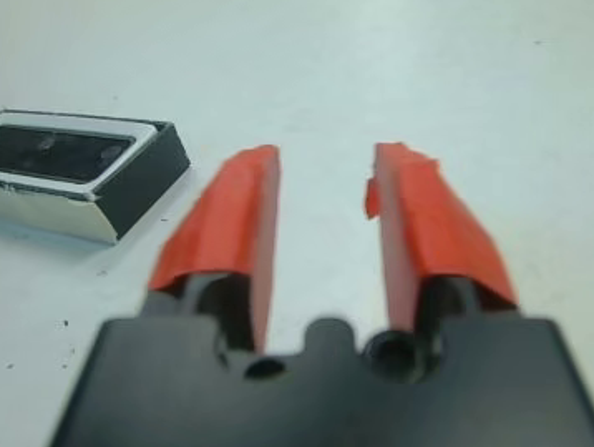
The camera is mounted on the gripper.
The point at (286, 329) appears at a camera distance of five inches.
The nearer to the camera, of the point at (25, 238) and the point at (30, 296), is the point at (30, 296).
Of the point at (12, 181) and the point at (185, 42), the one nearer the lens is the point at (12, 181).
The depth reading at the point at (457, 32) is ten inches.
